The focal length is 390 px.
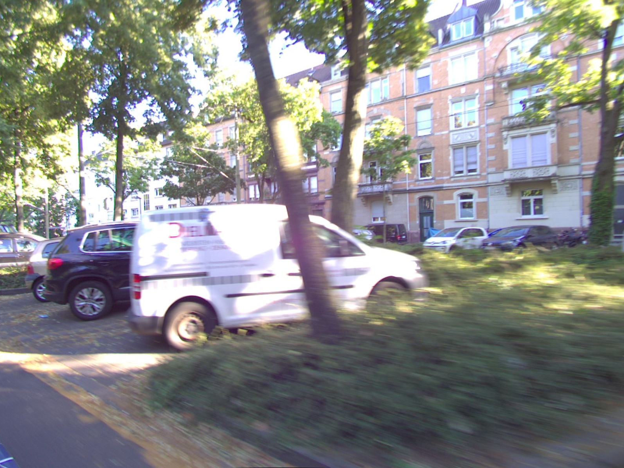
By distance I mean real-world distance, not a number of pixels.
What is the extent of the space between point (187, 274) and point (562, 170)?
3200cm

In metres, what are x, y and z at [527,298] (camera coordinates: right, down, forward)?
(2.40, 0.70, 4.57)

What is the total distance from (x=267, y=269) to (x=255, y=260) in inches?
7.5

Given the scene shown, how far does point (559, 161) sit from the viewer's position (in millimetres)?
29609

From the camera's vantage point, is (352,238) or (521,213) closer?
(352,238)

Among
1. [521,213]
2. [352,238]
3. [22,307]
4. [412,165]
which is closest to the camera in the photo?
[352,238]

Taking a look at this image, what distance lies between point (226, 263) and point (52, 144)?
76.4ft

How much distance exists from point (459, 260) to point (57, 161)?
1103 inches

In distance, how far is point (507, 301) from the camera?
4.94 meters

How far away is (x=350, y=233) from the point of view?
5431 mm

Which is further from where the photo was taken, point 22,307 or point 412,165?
point 412,165

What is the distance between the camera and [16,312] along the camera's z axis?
24.4 feet

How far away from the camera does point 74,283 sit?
21.6 feet

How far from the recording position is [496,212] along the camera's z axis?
1258 inches

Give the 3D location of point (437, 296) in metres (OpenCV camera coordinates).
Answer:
(1.95, 0.95, 6.27)

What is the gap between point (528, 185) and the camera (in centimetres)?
3074

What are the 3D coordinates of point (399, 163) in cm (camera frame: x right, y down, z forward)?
(460, -359, 2099)

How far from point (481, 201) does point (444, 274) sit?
28.3 meters

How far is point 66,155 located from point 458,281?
2759cm

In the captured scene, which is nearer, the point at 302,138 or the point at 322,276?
the point at 302,138

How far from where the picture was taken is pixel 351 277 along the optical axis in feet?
17.1

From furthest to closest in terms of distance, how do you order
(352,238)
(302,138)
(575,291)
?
(352,238) → (575,291) → (302,138)

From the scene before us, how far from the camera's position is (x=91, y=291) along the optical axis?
6621mm
